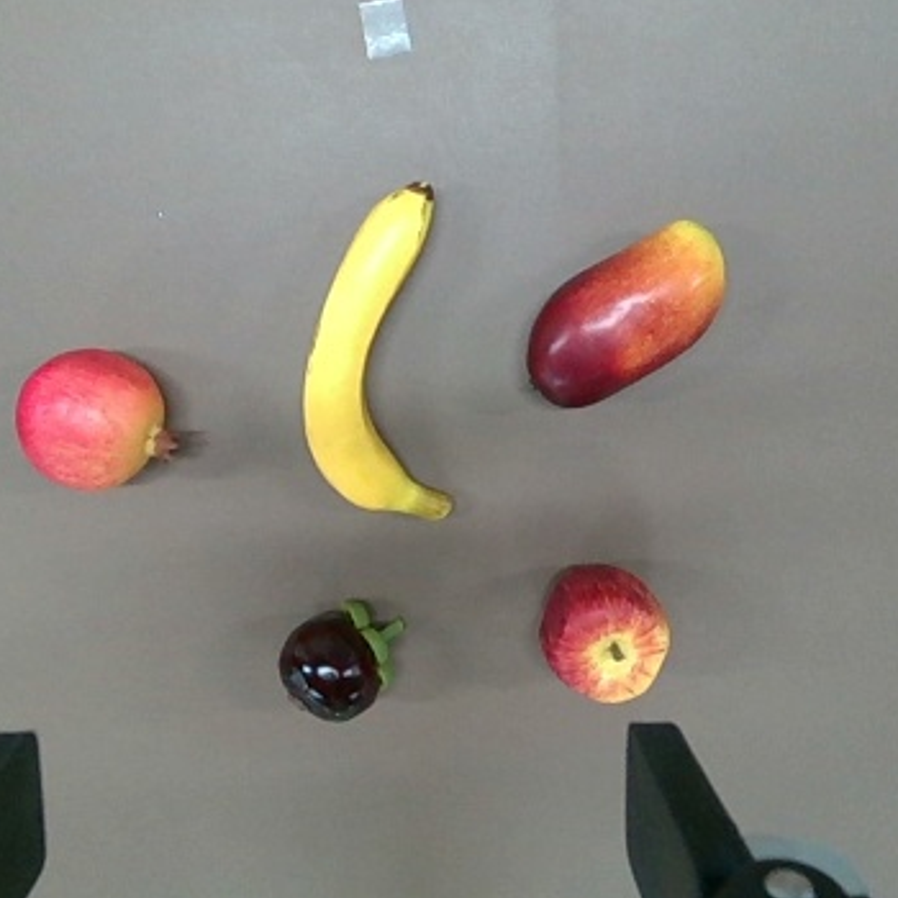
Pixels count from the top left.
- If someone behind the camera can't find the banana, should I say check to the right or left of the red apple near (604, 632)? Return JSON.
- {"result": "left"}
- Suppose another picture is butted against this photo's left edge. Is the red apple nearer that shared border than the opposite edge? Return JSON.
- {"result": "no"}
